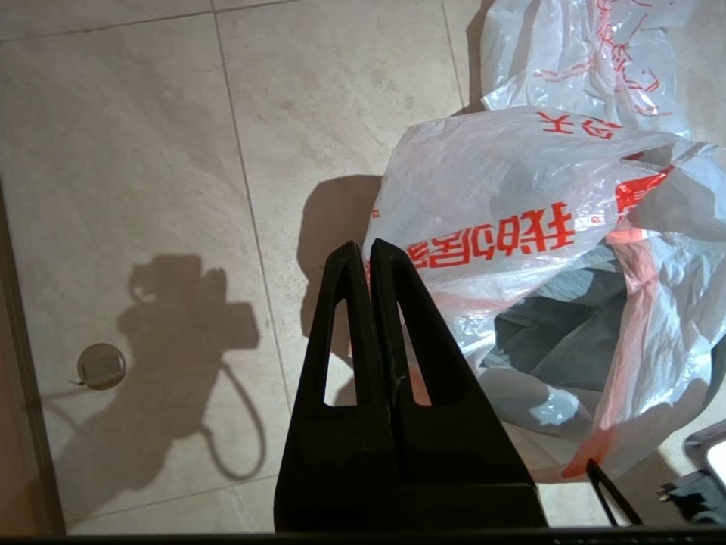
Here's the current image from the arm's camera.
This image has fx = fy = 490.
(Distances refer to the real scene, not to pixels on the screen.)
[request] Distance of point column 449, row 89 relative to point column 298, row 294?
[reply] 34.4cm
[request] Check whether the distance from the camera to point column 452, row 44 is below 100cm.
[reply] yes
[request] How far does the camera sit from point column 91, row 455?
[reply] 58.2cm
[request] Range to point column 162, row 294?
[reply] 60.6cm
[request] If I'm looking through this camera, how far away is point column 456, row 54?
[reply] 69.3cm
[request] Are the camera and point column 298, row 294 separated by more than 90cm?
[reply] no
